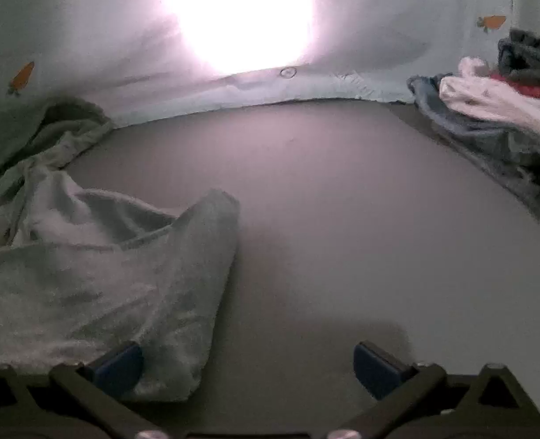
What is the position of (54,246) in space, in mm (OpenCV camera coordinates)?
(-150, 14, 194)

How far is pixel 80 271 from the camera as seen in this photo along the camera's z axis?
185 mm

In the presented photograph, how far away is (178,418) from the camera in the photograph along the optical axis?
0.386ft

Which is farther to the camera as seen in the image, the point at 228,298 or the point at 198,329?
the point at 228,298

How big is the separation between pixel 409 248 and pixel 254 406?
153 millimetres

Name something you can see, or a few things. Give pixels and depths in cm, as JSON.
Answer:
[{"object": "pale sheet", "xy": [76, 23], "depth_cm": 36.6}]

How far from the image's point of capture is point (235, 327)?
0.554ft

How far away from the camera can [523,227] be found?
0.787 ft

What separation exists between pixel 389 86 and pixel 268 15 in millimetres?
257

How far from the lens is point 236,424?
123 mm

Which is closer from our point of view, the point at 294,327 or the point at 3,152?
the point at 294,327

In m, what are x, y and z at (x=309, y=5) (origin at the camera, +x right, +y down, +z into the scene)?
(0.065, -0.335, 0.431)

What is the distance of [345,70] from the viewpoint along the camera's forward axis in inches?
20.78

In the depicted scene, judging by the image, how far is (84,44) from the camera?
388 mm

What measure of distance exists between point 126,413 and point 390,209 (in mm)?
247

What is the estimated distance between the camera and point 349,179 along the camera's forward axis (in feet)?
0.993

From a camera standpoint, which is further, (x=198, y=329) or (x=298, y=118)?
(x=298, y=118)

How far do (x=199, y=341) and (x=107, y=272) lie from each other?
0.090m
